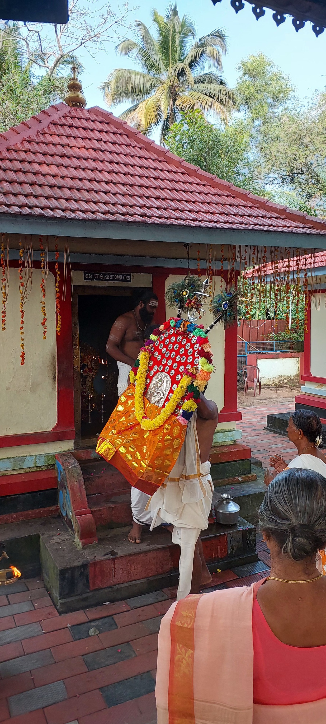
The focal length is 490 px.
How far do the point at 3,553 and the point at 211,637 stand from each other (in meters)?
2.03

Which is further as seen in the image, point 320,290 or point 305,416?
point 320,290

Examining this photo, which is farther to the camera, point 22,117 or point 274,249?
point 22,117

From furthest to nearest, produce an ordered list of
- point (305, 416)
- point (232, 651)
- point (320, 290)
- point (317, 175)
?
1. point (317, 175)
2. point (320, 290)
3. point (305, 416)
4. point (232, 651)

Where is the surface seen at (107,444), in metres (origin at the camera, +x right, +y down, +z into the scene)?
(-0.45, 0.67, 3.98)

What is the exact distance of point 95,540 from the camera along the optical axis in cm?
432

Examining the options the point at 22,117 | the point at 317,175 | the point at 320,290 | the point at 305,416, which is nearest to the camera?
the point at 305,416

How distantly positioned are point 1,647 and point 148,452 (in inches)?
68.2

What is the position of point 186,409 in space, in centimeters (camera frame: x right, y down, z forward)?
(17, 34, 354)

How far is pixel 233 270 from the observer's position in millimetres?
6262

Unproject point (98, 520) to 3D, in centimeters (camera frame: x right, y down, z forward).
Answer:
(-61, 151, 466)

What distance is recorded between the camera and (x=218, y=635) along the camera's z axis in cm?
144

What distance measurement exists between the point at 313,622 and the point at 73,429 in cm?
411

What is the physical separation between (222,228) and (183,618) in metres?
3.89

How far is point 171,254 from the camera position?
5801 millimetres

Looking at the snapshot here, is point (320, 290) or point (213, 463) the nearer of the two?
point (213, 463)

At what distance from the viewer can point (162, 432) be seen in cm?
362

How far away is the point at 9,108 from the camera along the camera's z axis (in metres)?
16.6

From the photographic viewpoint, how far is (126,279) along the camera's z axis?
5609mm

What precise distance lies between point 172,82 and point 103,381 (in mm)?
21114

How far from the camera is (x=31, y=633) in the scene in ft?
12.0

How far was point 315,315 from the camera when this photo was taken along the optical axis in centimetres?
1002

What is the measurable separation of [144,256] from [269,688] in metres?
4.76
